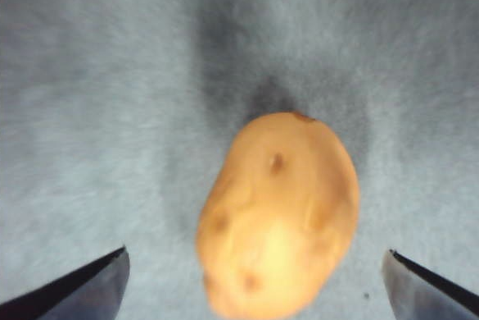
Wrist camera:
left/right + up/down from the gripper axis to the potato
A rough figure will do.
Right 1 cm, up 1 cm.
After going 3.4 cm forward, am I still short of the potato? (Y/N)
N.
